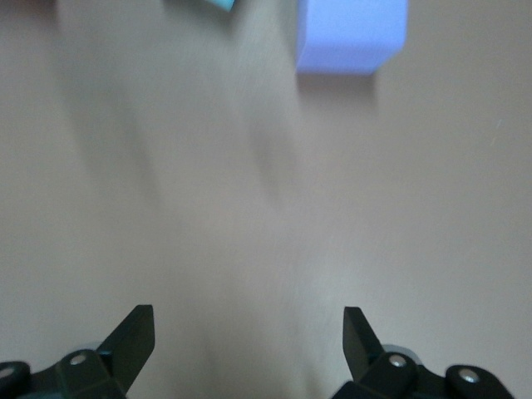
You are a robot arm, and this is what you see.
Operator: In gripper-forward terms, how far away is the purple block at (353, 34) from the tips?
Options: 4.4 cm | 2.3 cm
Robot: 4.4 cm
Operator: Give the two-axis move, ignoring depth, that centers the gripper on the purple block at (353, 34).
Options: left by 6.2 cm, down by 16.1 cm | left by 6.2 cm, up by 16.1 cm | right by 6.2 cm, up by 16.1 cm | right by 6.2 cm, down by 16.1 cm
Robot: right by 6.2 cm, up by 16.1 cm
